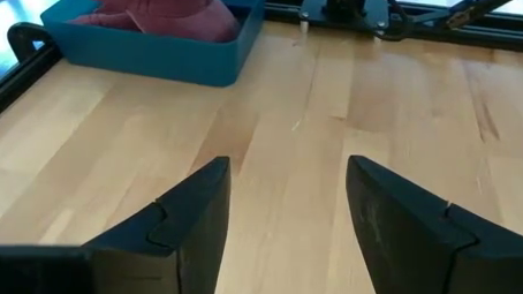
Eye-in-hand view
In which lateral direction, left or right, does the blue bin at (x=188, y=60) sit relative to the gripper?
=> Left.
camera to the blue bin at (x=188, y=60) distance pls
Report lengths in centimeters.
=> About 43.4 cm.
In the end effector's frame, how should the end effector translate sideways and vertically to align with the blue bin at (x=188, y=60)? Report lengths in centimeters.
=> 9.1 cm left; 3.8 cm down.
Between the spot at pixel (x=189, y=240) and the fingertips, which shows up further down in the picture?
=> The spot at pixel (x=189, y=240).
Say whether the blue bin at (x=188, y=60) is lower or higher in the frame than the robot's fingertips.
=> Higher.
